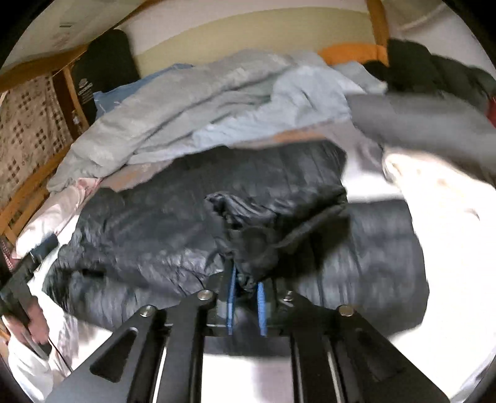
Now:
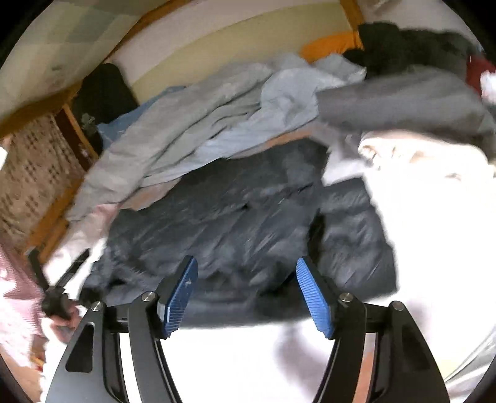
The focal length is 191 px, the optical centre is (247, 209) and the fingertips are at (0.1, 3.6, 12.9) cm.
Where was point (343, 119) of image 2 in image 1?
[376, 129]
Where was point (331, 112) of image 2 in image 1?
[364, 119]
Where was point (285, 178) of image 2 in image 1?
[302, 181]
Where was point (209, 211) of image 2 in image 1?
[204, 207]
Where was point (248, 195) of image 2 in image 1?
[255, 193]
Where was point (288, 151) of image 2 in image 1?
[306, 151]
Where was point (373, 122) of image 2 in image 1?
[408, 140]
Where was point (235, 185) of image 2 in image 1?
[238, 179]
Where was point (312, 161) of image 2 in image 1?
[332, 167]
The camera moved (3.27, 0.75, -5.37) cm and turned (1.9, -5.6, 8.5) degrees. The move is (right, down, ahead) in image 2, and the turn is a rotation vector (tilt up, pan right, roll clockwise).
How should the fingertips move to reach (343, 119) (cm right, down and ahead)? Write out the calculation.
In image 1: (376, 129)
Lens distortion: too large to triangulate
Estimated depth: about 23.6 cm
Right of the camera: about 14.3 cm
Down from the camera: about -13.4 cm
Offset = (right, down, depth) - fingertips = (14.3, -13.4, 23.6) - (0.1, 3.6, 12.9) = (14.2, -17.0, 10.7) cm
Between the fingers? no
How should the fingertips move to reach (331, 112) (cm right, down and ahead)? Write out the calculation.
In image 1: (364, 119)
Lens distortion: too large to triangulate
Estimated depth: about 24.5 cm
Right of the camera: about 12.9 cm
Down from the camera: about -14.9 cm
Offset = (right, down, depth) - fingertips = (12.9, -14.9, 24.5) - (0.1, 3.6, 12.9) = (12.8, -18.5, 11.6) cm
Between the fingers? no
